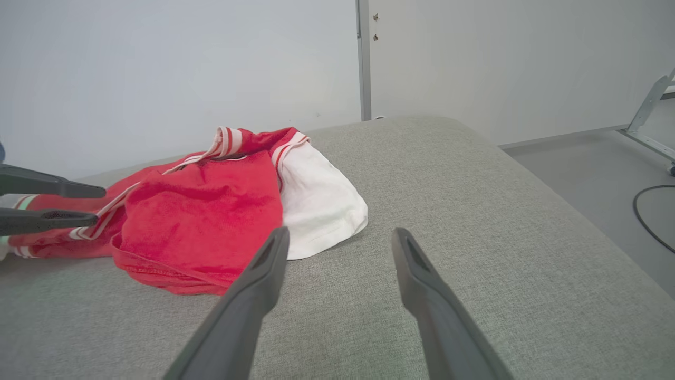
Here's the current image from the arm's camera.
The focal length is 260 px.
Prompt: Is it the spot at pixel (158, 79) or point (199, 264) that's closer to the camera? Return JSON.
Response: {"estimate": "point (199, 264)"}

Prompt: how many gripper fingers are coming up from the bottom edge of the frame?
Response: Two

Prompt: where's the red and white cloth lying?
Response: It's on the grey fabric-covered surface.

Prompt: Find the distance between point (258, 264) and the camera. In cm, please. Return JSON.
Response: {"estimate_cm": 8.9}

Prompt: Which is nearer to the camera, would you say: point (501, 251) or point (445, 83)? Return JSON.
Response: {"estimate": "point (501, 251)"}

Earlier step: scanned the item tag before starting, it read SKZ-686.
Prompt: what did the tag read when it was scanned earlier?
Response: SKZ-686

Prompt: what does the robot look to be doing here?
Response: It seems to be handling or folding a piece of fabric.

